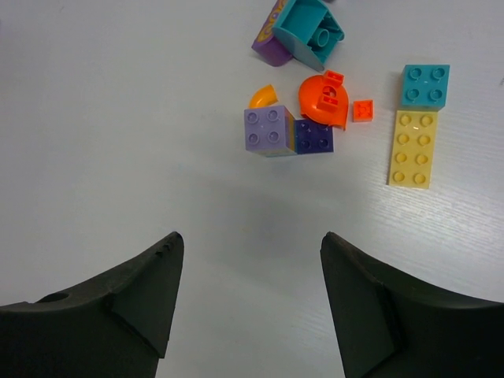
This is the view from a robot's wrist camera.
Q1. If the arm must stay on the far side of the yellow brick seen at 415,126 from the purple brick seen at 313,137, which side of the yellow brick seen at 415,126 should it be on, left or right?
A1. right

Q2. Taking horizontal pixel position as a number rising toward the right, does the purple brick seen at 313,137 score higher than the teal lego seen at 424,92?
A2. no

Q3. Would an arrow drawn from the gripper pointing toward the yellow brick seen at 415,126 aim to the left or right?
A3. right

Q4. Would the teal lego seen at 424,92 sit on the left once the photo is rotated through 180 degrees?
A4. yes

